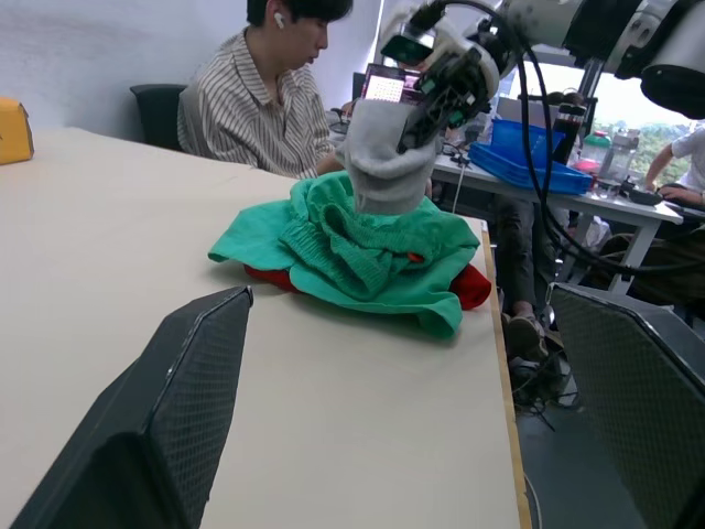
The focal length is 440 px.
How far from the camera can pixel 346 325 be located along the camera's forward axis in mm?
345

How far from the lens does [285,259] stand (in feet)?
1.287

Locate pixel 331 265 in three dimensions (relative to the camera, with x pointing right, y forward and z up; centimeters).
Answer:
(-1.9, 39.0, -0.1)

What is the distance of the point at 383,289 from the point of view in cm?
39.0

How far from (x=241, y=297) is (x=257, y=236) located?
34.1cm

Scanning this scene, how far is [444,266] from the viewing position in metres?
0.396

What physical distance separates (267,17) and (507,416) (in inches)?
34.40

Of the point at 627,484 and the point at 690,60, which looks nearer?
the point at 627,484

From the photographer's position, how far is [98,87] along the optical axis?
811 millimetres

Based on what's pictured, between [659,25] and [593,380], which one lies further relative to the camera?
[659,25]

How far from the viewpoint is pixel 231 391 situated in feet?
0.286

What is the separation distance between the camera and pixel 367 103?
34.5 cm

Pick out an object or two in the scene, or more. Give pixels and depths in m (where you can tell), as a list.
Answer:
- black office chair (155, 110)
- striped shirt (259, 105): 0.932 m
- desk (573, 198)
- blue tray (509, 158)

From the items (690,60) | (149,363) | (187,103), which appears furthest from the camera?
(187,103)

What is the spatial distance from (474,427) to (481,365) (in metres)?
0.066

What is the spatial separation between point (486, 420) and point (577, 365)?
209mm

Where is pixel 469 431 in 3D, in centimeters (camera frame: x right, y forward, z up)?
(7.3, 26.7, -10.3)

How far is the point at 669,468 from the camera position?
64 mm
